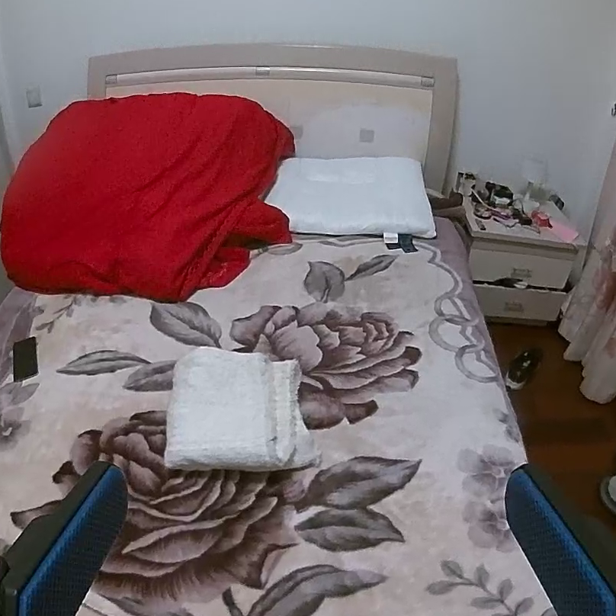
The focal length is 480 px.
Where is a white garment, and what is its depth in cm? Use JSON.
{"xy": [232, 415], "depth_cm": 97.7}
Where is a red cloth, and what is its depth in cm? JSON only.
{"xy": [138, 194], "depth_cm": 137.7}
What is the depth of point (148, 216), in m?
1.38
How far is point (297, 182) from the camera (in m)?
1.66
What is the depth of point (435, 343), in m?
1.18
